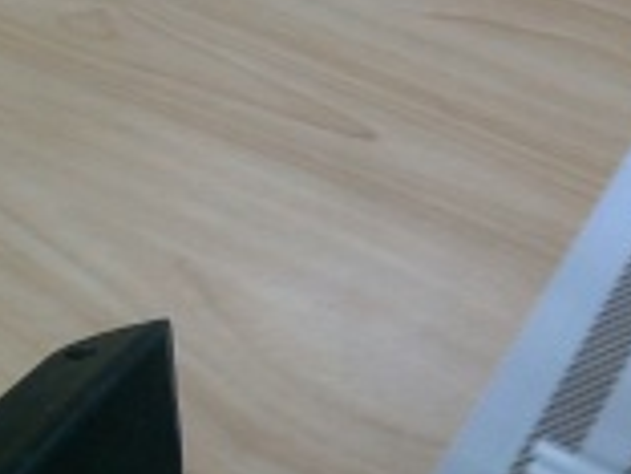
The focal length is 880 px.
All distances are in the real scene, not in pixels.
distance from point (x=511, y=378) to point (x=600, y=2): 12.3 cm
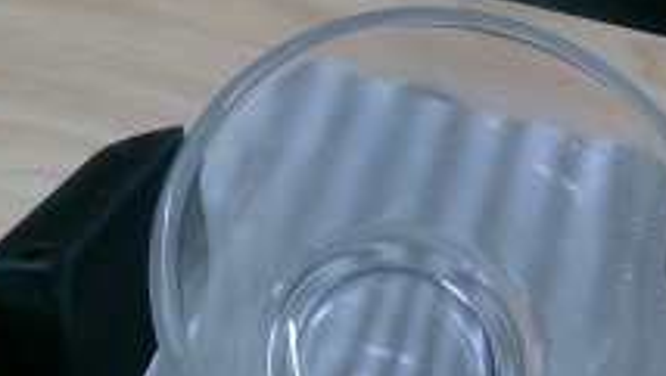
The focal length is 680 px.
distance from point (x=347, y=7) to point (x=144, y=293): 23.8 cm
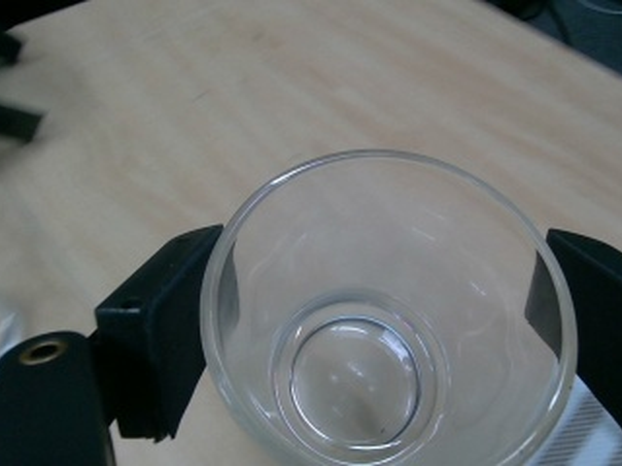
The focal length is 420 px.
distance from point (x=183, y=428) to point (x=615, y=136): 34.8 cm
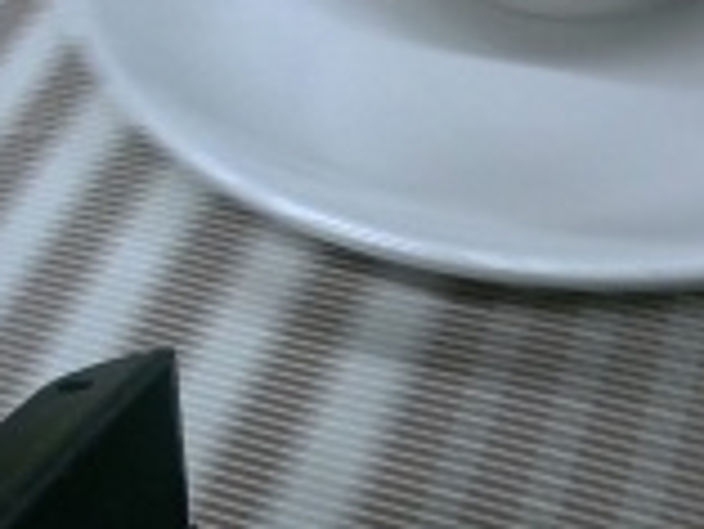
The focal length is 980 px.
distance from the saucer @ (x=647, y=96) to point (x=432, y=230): 5.2 cm
